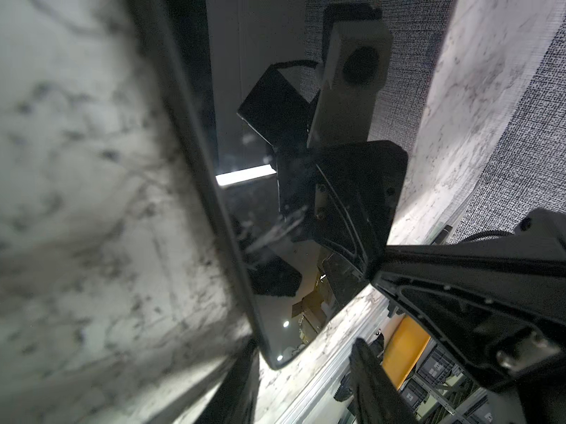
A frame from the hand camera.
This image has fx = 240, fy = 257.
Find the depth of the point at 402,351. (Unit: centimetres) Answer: Somewhere near 54.1 cm.
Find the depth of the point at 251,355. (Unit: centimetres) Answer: Somewhere near 8.7 cm.
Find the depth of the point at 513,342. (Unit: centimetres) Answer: Somewhere near 9.6 cm.
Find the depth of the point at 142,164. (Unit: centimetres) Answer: Somewhere near 4.2 cm.
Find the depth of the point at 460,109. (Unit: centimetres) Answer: Somewhere near 15.4 cm.
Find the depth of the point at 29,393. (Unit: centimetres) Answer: Somewhere near 4.6 cm.
